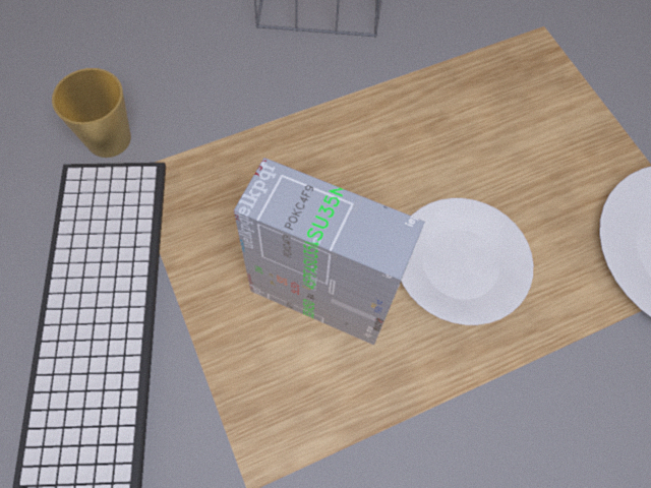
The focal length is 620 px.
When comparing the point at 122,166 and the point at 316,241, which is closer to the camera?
the point at 316,241

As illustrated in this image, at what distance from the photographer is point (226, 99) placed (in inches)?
33.72

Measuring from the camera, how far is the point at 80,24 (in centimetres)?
90.3

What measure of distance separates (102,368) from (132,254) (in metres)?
0.14

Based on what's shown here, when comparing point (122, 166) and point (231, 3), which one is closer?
point (122, 166)

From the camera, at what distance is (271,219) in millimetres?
546

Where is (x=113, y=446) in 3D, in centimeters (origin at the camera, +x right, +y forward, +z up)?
(-22.2, 64.3, -21.3)

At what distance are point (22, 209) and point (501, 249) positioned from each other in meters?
0.60

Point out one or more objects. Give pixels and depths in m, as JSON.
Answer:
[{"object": "box", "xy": [323, 248], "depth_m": 0.538}, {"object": "keyboard", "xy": [95, 331], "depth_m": 0.694}]

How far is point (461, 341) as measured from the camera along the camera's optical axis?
723 millimetres

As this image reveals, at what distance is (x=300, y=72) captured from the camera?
2.888ft

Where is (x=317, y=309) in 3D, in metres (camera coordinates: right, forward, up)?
(-0.009, 0.690, -0.073)

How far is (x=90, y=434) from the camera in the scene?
0.65 m

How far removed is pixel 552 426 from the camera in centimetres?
68.7

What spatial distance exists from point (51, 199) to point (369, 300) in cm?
44.7

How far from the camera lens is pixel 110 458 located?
639mm

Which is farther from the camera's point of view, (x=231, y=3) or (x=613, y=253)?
(x=231, y=3)

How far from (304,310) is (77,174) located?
1.115ft
